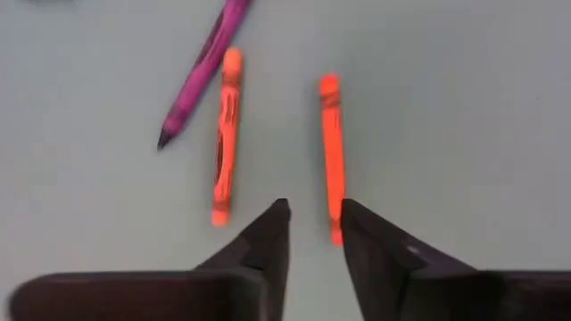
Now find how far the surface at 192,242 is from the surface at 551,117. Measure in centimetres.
approx. 21.3 centimetres
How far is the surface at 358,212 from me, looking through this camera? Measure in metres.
approx. 0.092 metres
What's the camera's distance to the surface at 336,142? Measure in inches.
approx. 5.7 inches
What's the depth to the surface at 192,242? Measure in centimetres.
approx. 17.2 centimetres
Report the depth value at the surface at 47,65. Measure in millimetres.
approx. 160 millimetres
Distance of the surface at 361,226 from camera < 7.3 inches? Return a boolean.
true
